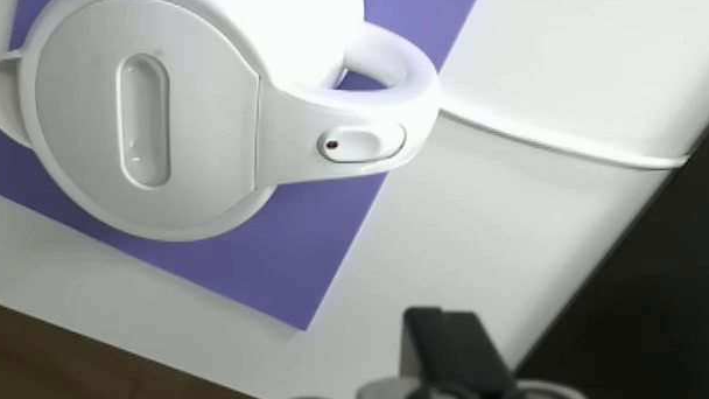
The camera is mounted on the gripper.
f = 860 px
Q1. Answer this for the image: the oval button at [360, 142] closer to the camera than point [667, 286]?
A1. yes

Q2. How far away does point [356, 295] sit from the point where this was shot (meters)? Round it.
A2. 0.60 meters

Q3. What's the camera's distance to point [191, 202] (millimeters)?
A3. 376 millimeters

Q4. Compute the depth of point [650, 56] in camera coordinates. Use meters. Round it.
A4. 0.50 meters

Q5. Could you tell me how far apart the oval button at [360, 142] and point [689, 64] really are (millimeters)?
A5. 235 millimeters

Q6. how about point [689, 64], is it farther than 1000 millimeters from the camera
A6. no

